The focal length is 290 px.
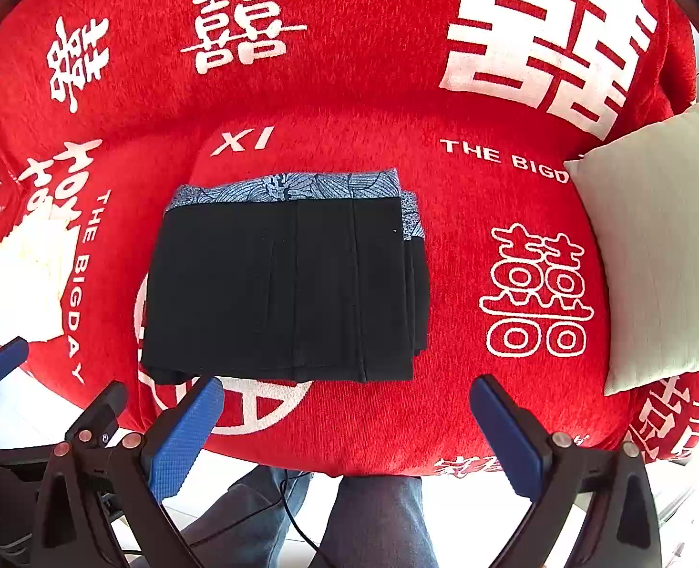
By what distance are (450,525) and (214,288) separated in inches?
44.67

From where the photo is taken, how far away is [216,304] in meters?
0.26

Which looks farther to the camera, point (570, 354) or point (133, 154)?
point (133, 154)

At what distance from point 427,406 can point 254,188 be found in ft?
0.97

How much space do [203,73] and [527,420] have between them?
0.51m

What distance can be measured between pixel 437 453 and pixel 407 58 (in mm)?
503

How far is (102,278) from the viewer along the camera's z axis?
0.34 metres

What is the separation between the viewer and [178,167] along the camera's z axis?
0.42 metres

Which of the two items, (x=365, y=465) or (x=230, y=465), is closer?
(x=365, y=465)

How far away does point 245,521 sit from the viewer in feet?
0.98

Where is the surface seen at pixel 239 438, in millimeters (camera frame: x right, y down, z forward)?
(-138, 193, 313)

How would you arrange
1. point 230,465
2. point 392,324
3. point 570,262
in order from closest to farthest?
point 392,324, point 570,262, point 230,465

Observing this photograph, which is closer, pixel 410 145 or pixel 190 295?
pixel 190 295

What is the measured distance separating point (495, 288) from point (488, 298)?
0.02 m

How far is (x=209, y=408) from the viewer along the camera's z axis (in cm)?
10.5

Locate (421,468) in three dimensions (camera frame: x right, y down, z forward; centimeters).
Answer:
(9.3, 23.4, 31.2)

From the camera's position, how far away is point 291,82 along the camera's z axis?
0.34 metres

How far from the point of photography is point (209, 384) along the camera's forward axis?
108mm

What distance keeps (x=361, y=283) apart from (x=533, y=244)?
0.26 metres

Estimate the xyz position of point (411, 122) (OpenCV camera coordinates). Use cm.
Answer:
(9.5, -25.0, 39.8)

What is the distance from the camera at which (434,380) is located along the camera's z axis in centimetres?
30.2

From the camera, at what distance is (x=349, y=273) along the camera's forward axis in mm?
264

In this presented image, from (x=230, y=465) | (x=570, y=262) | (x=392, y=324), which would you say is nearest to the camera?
(x=392, y=324)
